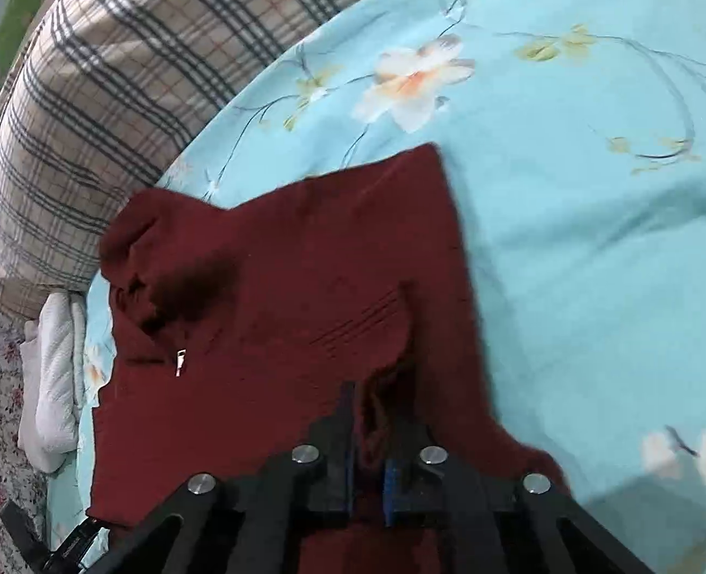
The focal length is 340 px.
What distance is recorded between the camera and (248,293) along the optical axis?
0.721 ft

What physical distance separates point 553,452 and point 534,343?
0.121ft

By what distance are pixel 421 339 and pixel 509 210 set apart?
0.066 m

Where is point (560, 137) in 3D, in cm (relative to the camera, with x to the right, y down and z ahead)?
(9.7, -7.3, 12.5)

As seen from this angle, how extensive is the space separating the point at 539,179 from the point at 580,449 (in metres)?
0.108

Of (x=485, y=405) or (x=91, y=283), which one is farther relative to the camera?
(x=91, y=283)

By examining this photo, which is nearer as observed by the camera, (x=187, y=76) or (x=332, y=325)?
(x=332, y=325)

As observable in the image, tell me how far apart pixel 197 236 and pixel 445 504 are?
28.7 cm

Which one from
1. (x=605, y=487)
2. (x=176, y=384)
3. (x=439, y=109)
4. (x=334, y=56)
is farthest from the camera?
(x=334, y=56)

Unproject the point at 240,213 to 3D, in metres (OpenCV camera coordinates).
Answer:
(-0.092, -0.061, 0.257)

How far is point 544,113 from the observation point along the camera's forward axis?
5.38 inches

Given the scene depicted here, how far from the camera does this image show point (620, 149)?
0.102 meters

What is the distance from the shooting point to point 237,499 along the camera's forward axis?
6.2cm

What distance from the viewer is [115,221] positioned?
15.14 inches

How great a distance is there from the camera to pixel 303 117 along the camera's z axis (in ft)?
0.908

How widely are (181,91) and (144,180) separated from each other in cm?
14.3

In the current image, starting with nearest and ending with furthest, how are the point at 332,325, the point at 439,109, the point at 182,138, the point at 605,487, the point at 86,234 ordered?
the point at 605,487, the point at 332,325, the point at 439,109, the point at 182,138, the point at 86,234

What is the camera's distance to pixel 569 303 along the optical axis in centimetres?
9.6

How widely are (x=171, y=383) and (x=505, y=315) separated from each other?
26.1cm

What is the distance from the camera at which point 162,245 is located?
0.309 meters

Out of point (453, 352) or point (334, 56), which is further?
point (334, 56)

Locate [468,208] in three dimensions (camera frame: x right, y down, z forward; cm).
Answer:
(5.2, -3.6, 14.2)

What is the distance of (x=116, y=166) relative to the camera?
358 millimetres
